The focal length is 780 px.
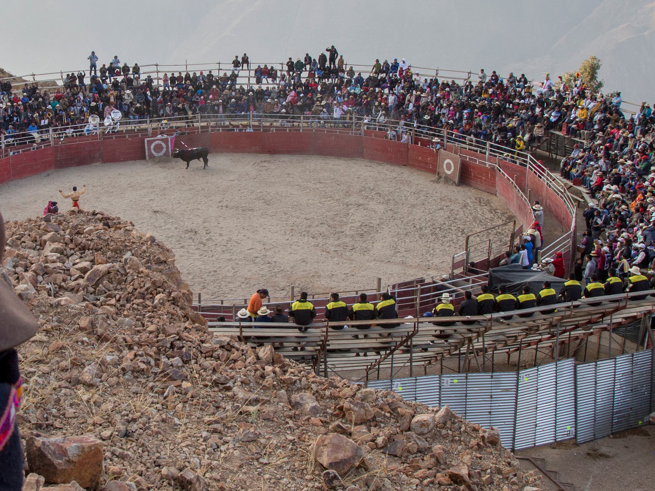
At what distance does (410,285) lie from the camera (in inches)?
731

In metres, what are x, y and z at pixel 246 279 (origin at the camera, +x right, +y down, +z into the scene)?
(-2.14, 0.87, 20.15)

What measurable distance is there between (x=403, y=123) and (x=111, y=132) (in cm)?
1239

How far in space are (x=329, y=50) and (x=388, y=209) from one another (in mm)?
14020

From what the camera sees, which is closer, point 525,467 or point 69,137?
point 525,467

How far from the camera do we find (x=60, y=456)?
4455mm

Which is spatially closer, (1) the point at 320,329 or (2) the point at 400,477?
(2) the point at 400,477

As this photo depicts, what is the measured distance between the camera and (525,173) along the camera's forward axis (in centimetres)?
2802

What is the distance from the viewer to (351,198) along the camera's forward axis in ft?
92.6

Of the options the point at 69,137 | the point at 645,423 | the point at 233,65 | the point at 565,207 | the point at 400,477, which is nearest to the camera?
the point at 400,477

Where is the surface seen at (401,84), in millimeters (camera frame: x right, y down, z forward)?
(3211, -7287, 35820)

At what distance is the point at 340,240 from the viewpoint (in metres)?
23.8

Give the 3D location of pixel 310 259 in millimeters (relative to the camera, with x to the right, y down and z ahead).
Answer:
(-541, 364, 21984)

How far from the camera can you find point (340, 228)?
2493cm

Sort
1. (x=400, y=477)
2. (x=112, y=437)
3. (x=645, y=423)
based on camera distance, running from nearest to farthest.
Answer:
(x=112, y=437) < (x=400, y=477) < (x=645, y=423)

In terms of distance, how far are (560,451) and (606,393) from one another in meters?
1.40

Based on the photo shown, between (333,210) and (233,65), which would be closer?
(333,210)

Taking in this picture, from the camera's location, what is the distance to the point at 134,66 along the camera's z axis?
3617 centimetres

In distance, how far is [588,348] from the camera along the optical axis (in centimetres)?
1673

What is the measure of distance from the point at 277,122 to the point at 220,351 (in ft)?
89.5

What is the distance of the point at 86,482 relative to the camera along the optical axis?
4.67 meters

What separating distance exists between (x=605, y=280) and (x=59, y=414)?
48.4 ft

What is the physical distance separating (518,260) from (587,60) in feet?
147
